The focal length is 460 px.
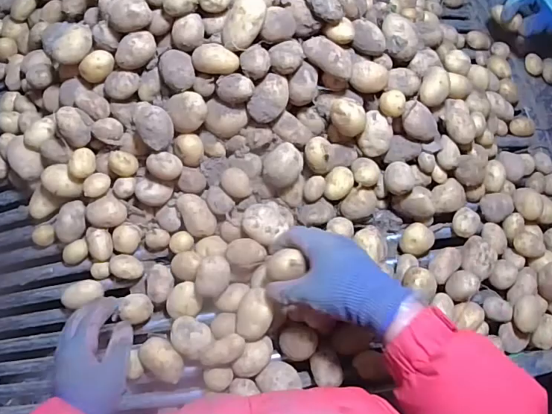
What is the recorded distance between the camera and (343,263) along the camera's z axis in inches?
17.18

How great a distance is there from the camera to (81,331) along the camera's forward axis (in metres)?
0.416

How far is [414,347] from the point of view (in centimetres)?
37.4

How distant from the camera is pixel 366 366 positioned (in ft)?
1.715

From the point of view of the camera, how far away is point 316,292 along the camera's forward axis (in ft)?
1.413

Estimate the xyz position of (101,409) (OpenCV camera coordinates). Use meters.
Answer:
(-0.161, 0.190, 0.379)

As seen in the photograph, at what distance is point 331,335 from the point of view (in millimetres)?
529

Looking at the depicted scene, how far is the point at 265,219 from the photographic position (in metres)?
0.523

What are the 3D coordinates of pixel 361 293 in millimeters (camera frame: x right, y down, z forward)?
(81, 76, 416)

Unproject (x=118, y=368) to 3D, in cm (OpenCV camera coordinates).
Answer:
(-15.0, 15.5, 40.3)

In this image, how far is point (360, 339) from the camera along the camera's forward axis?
0.527 metres

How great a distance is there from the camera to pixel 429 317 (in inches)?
15.17
